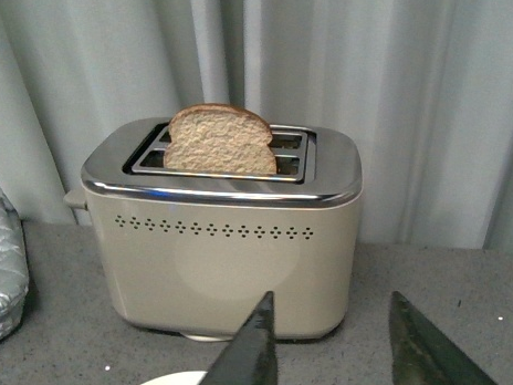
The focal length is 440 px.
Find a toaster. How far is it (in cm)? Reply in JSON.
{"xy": [227, 249], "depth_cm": 38.2}
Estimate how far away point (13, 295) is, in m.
0.446
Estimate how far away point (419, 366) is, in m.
0.079
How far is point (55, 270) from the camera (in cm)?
54.4
